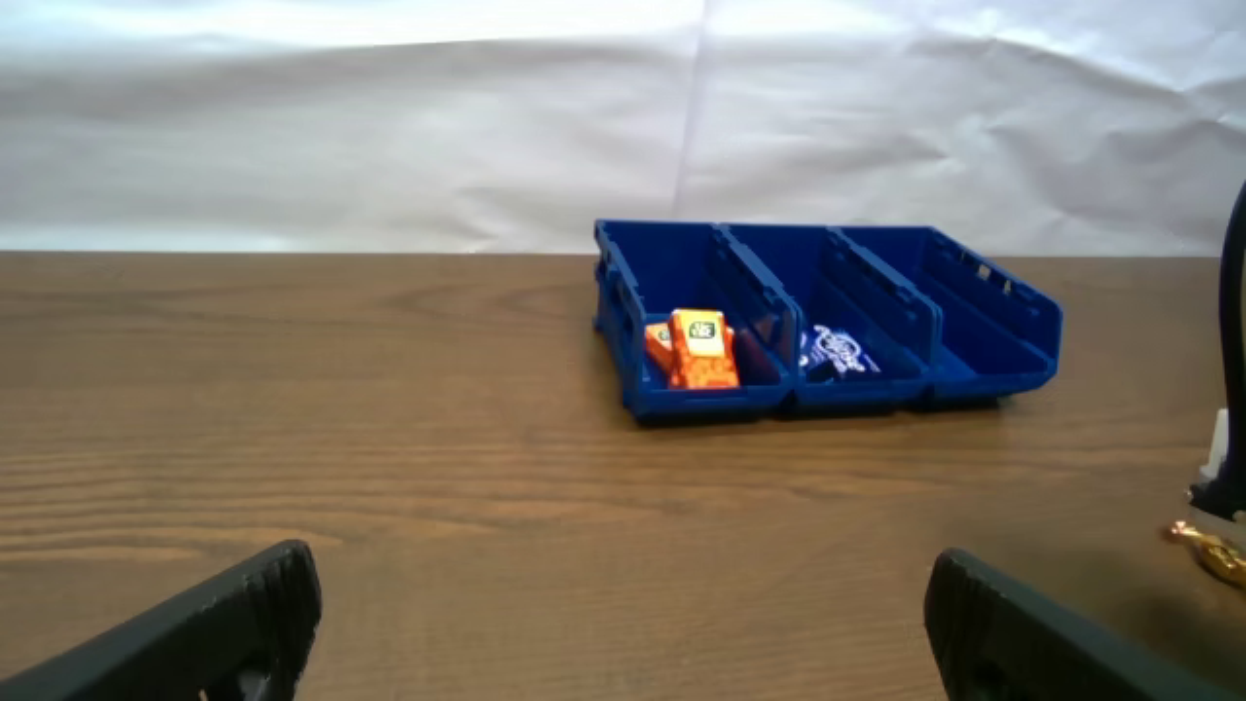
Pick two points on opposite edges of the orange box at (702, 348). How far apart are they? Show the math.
Actual size ≈ 3.9 cm
Edge pixels: (675, 350), (733, 347)
Size in the image = sqrt((733 - 675)^2 + (350 - 347)^2) = 58 px
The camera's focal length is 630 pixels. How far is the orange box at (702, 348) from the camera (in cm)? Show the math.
Distance = focal length * actual size / size in the image = 630 * 3.9 / 58 = 42.4 cm
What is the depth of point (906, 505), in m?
0.363
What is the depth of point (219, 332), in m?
0.454
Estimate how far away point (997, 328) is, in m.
0.464
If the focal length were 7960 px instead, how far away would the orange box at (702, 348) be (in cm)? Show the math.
Distance = focal length * actual size / size in the image = 7960 * 3.9 / 58 = 535.2 cm
